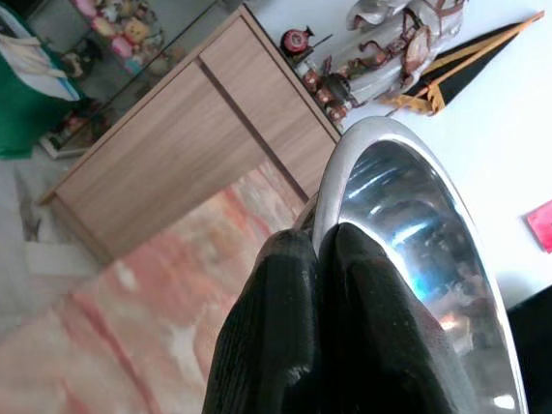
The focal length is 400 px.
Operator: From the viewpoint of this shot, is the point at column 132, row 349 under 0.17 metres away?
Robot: no
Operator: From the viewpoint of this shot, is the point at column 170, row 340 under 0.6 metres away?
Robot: yes
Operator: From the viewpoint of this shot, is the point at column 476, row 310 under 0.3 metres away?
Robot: yes
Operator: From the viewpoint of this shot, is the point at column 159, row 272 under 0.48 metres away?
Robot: yes
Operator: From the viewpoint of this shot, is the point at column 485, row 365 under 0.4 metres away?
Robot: yes
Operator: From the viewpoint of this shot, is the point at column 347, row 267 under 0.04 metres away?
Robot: no
